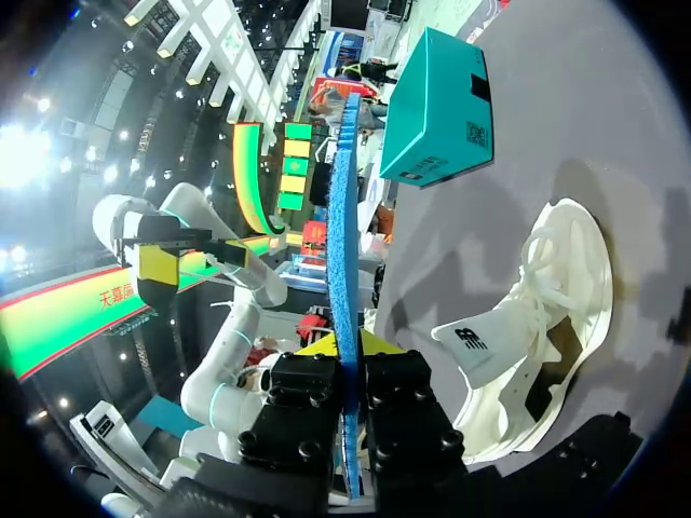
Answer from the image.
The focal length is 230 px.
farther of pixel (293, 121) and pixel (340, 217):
pixel (293, 121)
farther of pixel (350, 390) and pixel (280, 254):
pixel (280, 254)
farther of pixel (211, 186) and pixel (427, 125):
pixel (211, 186)
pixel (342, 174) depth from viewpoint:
7.4 centimetres
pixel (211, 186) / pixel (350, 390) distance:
757.2 centimetres
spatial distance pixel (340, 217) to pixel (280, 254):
806.3 centimetres
